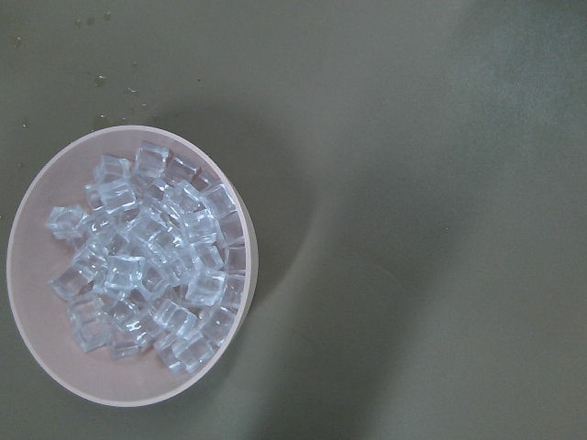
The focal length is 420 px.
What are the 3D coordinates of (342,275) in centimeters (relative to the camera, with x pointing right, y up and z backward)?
(4.0, -4.8, -35.6)

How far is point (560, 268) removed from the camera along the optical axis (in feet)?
1.03

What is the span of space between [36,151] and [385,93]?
1.190 feet

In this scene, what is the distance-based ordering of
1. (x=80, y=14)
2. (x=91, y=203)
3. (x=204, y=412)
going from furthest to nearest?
(x=80, y=14), (x=204, y=412), (x=91, y=203)

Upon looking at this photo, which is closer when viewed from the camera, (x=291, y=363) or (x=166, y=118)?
(x=291, y=363)

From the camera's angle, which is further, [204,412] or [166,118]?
[166,118]

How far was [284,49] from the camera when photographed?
0.39 meters

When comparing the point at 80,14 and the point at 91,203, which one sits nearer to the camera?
the point at 91,203

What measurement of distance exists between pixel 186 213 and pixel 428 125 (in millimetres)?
208

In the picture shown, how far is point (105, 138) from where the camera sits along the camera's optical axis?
323mm

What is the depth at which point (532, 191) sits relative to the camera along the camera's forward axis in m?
0.33

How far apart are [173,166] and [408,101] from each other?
0.20 m

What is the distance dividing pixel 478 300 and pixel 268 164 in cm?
20.7

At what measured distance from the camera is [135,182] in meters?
0.34

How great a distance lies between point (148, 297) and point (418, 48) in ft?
0.99

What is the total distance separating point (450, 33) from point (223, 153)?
0.22 m

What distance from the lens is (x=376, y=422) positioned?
0.34 m

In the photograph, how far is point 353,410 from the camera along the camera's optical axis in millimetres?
345

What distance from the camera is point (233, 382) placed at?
37.3cm

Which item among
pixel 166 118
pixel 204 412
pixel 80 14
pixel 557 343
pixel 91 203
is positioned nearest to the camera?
pixel 557 343

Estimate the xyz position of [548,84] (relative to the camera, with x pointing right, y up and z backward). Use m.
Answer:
(0.196, 0.104, -0.328)

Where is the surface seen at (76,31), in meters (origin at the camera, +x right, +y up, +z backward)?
(-0.230, 0.197, -0.446)

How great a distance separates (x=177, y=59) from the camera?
41.2 centimetres
